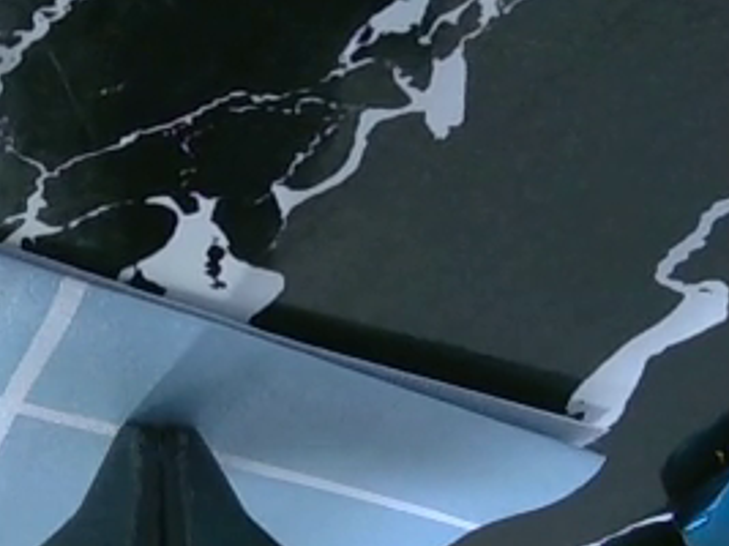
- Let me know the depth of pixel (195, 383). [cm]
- 13.6 centimetres.
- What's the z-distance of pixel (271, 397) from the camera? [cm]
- 13.9 centimetres.
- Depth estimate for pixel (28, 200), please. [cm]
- 11.1 centimetres.
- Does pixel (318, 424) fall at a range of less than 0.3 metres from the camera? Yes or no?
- Yes.
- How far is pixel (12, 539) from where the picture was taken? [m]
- 0.163 metres.
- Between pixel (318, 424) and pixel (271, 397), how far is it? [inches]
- 0.4 inches.
